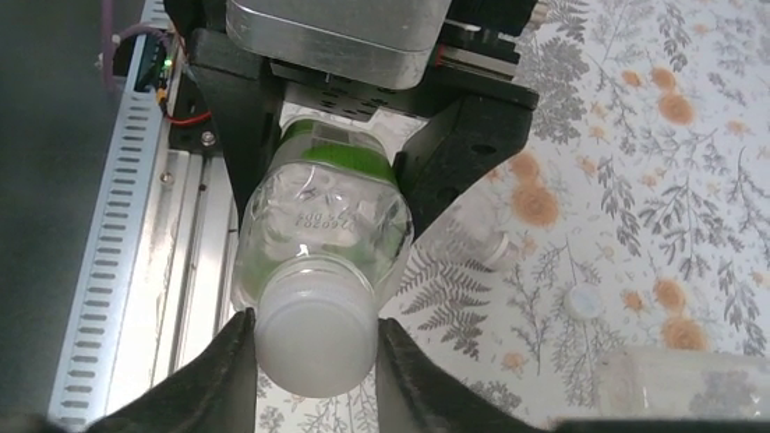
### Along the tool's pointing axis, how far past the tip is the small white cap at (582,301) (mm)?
The along-axis distance from the fingertips to the small white cap at (582,301) works out to 191 mm.

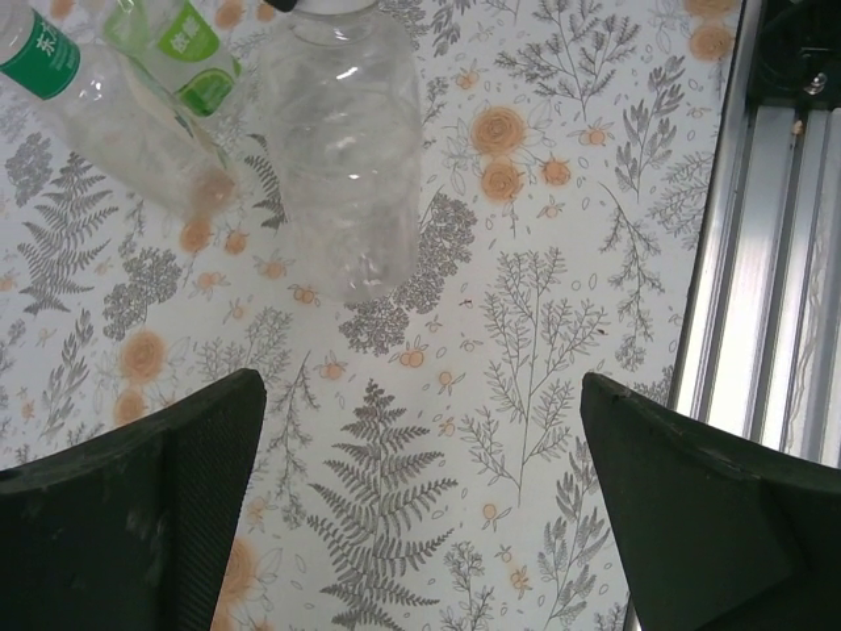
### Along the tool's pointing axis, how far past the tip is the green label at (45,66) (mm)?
The along-axis distance from the fingertips to the green label at (45,66) works out to 190 mm.

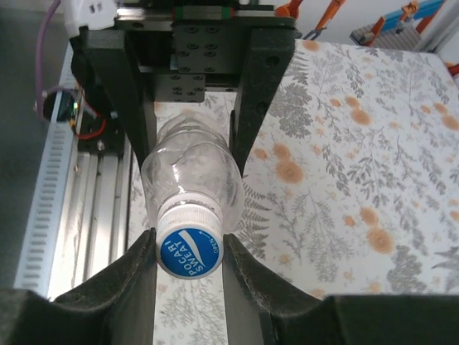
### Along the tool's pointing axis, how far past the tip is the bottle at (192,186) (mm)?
The along-axis distance from the fingertips to the bottle at (192,186) works out to 28 mm.

